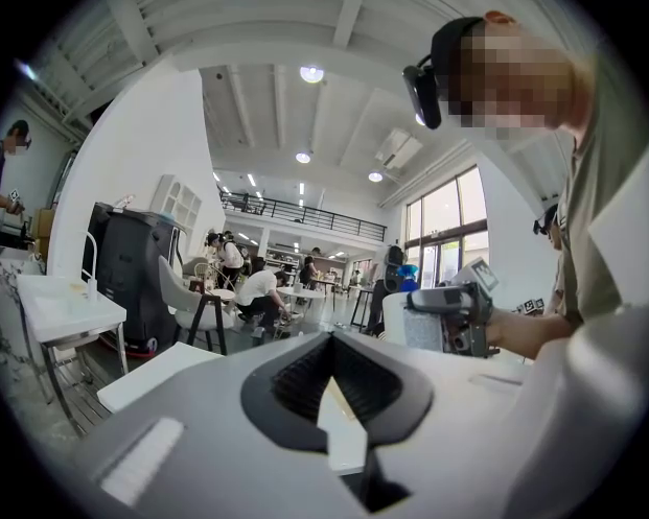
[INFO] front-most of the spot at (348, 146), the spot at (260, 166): spot at (348, 146)
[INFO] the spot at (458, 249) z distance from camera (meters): 3.5
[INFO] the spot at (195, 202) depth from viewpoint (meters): 2.4
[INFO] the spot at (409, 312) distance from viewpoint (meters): 0.2
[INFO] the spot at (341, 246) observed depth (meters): 6.5
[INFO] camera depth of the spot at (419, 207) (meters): 5.1
